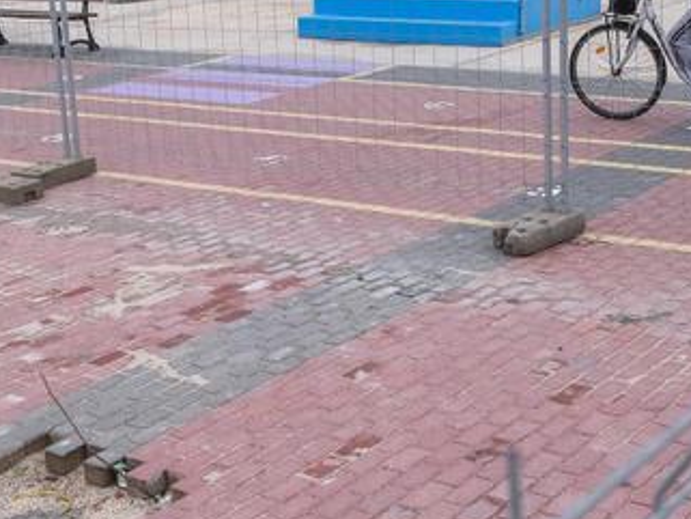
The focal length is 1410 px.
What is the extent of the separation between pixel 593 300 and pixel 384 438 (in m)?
1.77

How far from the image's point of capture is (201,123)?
11.4m

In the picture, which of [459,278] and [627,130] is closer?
[459,278]

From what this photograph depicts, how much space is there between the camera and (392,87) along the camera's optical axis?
12.5 meters

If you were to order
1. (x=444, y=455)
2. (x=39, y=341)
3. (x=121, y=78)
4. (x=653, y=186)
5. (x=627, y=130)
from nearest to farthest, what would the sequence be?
(x=444, y=455), (x=39, y=341), (x=653, y=186), (x=627, y=130), (x=121, y=78)

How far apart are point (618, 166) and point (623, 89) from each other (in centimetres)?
176

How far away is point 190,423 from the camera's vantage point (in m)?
5.46

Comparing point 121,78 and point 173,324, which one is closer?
point 173,324

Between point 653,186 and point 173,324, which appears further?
point 653,186

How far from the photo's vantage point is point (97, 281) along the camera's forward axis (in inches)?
286

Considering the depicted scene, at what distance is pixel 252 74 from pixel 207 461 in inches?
348

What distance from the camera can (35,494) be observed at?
197 inches

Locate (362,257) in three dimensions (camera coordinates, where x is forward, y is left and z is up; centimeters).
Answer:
(748, -9, 1)

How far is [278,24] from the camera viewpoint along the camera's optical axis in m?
16.9

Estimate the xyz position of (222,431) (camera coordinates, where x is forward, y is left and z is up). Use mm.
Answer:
(5370, 469, -652)

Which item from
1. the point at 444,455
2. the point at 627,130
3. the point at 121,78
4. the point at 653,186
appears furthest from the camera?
the point at 121,78

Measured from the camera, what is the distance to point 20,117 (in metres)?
12.0

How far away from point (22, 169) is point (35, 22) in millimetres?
8886

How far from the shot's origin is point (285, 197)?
8.81 meters

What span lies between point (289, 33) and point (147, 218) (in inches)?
318

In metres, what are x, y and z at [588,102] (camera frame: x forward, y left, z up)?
(10.70, -1.82, 1.19)

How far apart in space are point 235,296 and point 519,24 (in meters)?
8.33

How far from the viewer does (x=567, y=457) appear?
5.05 meters
